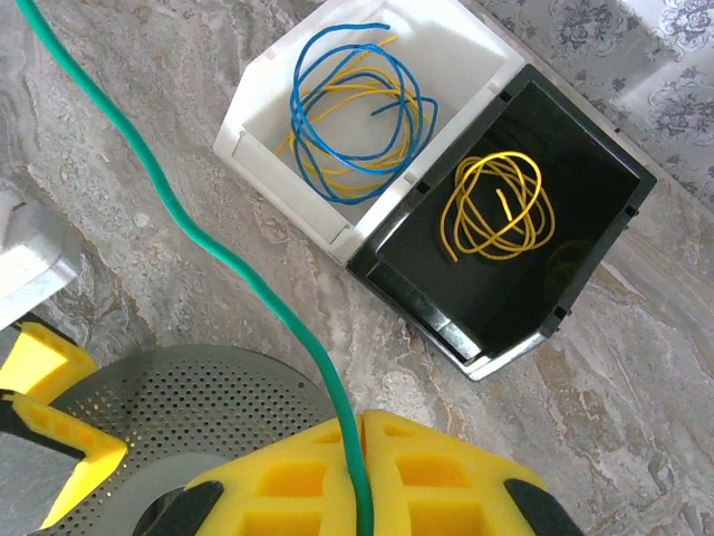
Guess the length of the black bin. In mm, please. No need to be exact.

182 mm

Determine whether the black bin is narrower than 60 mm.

No

